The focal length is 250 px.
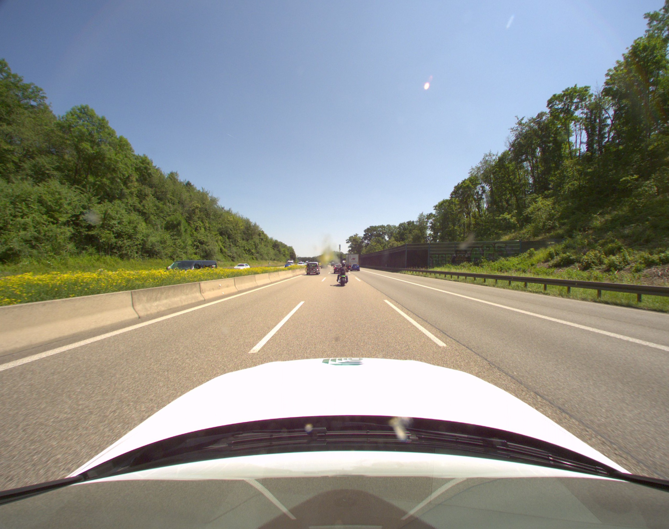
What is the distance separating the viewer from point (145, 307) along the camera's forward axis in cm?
763

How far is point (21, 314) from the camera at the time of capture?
4721mm

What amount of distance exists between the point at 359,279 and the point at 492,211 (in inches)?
2491

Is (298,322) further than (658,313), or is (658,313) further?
(658,313)

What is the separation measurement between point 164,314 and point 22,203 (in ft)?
117

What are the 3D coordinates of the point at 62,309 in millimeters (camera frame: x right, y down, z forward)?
(-5988, 988, 5422)

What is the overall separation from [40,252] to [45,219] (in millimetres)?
3990

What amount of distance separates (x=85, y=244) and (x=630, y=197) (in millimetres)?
69350

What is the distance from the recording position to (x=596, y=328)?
222 inches

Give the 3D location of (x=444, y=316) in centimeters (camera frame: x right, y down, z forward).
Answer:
(298, 148, 708)

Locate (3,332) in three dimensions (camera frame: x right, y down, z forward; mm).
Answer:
(-5962, 1220, 4450)

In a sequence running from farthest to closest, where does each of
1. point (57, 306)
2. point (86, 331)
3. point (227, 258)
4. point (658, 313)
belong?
point (227, 258) → point (658, 313) → point (86, 331) → point (57, 306)

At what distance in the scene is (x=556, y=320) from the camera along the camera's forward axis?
6498 mm

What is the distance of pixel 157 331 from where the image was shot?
19.3ft

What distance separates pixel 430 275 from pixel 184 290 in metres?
23.3

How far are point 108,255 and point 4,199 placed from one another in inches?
583

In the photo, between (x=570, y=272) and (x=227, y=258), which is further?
(x=227, y=258)

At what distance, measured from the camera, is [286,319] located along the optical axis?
7.02 m

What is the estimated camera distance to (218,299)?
1101 centimetres

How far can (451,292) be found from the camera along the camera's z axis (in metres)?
12.8

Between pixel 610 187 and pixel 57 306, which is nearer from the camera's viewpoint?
pixel 57 306

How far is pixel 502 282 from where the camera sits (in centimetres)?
1625

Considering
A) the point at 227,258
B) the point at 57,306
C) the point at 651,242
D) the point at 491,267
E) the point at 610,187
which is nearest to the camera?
the point at 57,306
